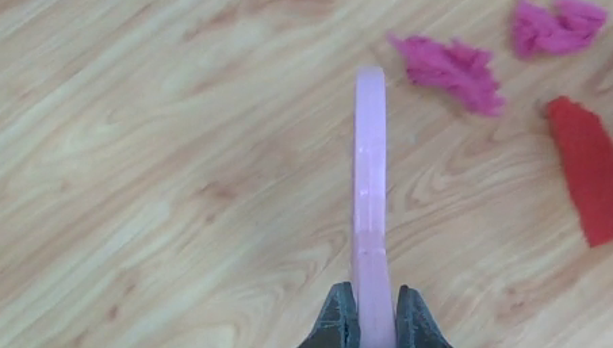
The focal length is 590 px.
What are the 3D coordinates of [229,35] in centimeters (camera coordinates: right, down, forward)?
(-5.5, -10.1, 45.6)

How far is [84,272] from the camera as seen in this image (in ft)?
1.445

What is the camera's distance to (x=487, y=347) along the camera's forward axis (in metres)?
0.387

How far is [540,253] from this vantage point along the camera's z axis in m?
0.393

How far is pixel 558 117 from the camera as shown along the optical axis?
0.404m

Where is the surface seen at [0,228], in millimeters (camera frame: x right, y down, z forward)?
(-220, 41, 456)

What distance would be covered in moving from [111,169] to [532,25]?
0.321m

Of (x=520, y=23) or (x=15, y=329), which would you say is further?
(x=15, y=329)

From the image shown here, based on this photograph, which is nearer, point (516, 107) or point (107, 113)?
point (516, 107)

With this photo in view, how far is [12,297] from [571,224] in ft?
1.328

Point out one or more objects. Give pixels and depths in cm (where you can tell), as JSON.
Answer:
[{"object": "brush", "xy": [370, 176]}, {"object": "counter", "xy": [126, 169], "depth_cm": 45.0}]

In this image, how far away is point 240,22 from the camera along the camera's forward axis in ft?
1.500

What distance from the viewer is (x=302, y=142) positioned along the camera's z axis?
17.06 inches

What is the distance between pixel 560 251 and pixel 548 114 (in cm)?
9.9

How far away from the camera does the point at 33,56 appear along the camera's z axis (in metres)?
0.476

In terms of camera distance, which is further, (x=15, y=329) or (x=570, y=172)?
(x=15, y=329)

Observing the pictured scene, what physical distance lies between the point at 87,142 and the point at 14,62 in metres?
0.085

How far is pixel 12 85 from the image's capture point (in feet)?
1.556
